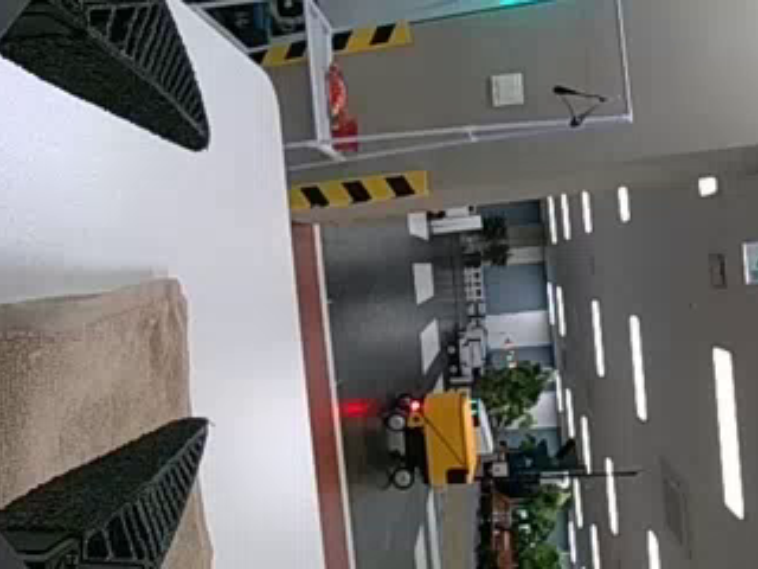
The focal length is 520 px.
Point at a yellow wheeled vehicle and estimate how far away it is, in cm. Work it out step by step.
Pixel: (434, 420)
Edges: (426, 396), (436, 484)
Span in pixels = √((436 - 426)² + (484 - 396)²) = 89 px
True span ≈ 72.8 cm
Distance from the camera = focal length · true span / span in pixels = 520 · 72.8 / 89 = 425.3 cm
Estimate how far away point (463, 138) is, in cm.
197.4
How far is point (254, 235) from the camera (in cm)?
51.4
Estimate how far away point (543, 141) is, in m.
2.040
